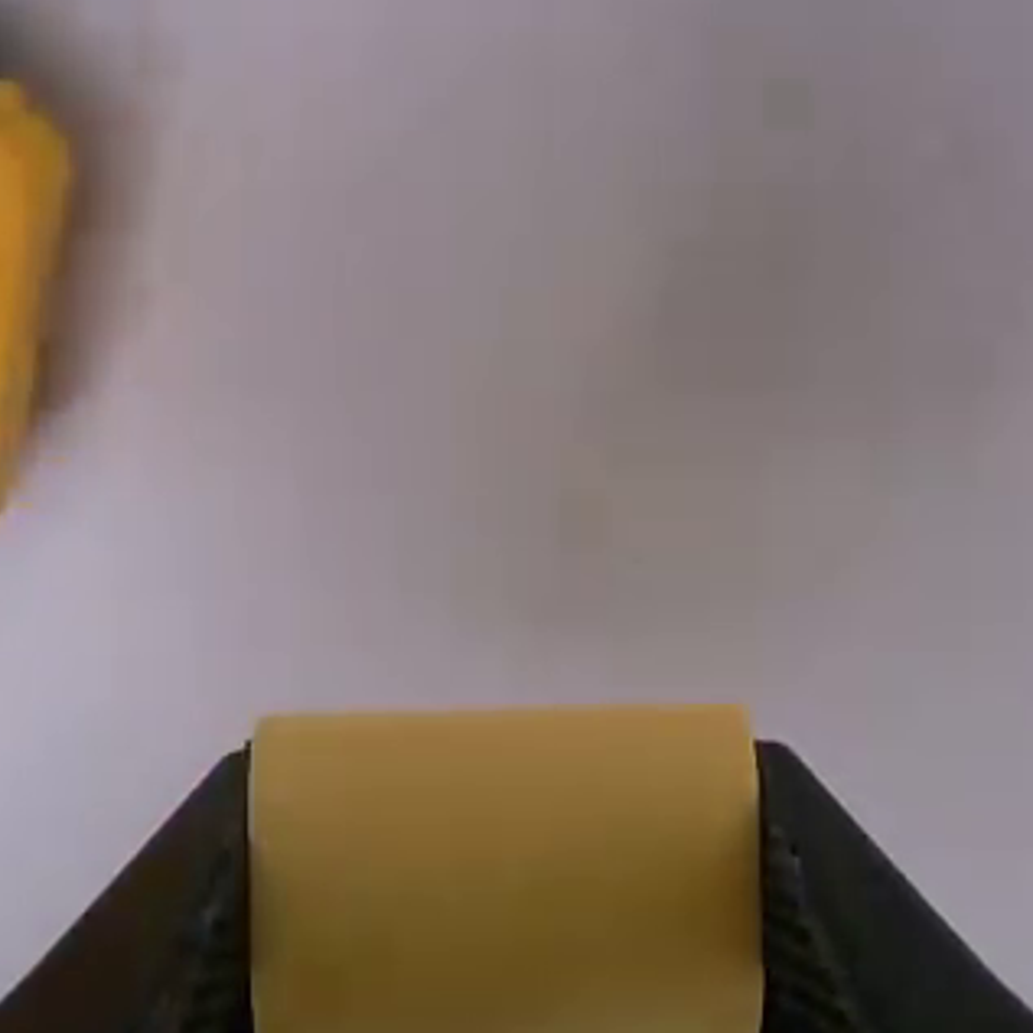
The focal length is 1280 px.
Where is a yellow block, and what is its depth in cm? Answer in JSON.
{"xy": [490, 894], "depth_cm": 7.9}
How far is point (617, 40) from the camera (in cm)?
12.2
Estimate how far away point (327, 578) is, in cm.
15.5
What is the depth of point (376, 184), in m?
0.13
